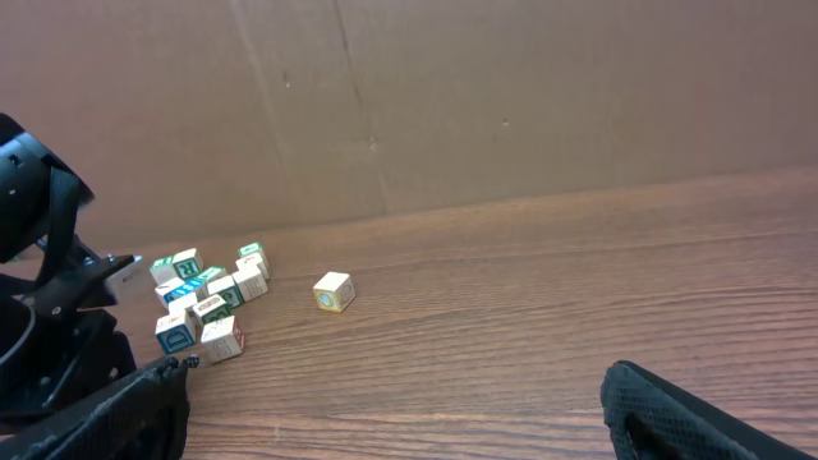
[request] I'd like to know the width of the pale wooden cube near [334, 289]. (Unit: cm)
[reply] 4.6 centimeters
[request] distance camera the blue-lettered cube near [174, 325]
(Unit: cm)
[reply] 43.2 centimeters
